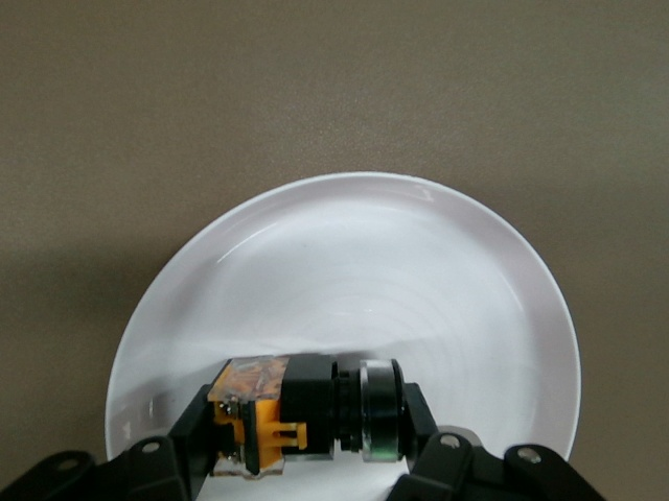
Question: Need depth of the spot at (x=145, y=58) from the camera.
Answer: 14.8 centimetres

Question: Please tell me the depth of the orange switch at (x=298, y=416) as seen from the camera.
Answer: 12.9 centimetres

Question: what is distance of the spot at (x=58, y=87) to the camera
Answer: 14.4 centimetres

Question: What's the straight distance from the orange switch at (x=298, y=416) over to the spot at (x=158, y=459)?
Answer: 4.2 centimetres

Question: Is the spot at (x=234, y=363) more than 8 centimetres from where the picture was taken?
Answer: yes

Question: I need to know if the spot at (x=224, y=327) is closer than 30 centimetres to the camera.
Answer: yes

